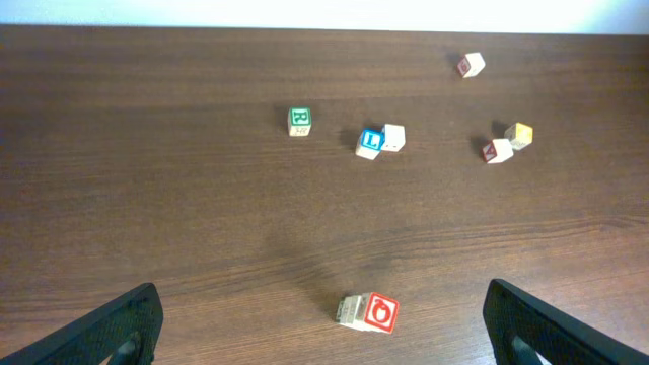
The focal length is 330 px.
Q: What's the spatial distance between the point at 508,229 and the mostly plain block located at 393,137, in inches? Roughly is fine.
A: 9 in
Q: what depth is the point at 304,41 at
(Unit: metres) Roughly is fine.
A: 0.57 m
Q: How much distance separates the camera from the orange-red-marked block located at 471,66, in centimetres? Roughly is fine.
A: 59 cm
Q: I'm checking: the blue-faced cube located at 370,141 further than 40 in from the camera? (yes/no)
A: no
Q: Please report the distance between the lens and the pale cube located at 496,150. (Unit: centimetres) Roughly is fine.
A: 53 cm
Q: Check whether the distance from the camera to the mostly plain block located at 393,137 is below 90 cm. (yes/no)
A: yes
